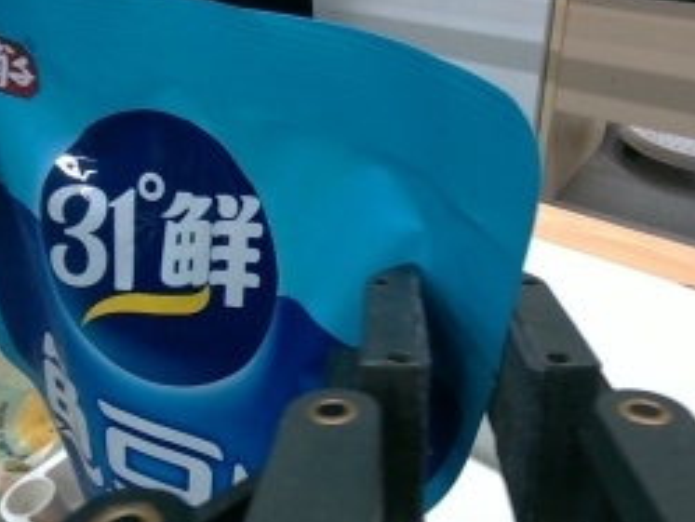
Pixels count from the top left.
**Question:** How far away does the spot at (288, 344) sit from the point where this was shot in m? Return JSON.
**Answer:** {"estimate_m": 0.138}

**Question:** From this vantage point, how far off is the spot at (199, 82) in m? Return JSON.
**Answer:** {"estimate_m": 0.134}

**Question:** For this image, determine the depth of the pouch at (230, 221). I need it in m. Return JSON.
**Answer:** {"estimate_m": 0.143}

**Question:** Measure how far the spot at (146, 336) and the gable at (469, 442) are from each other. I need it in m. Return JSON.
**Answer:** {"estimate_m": null}

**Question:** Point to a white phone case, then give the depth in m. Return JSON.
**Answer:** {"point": null, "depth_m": null}

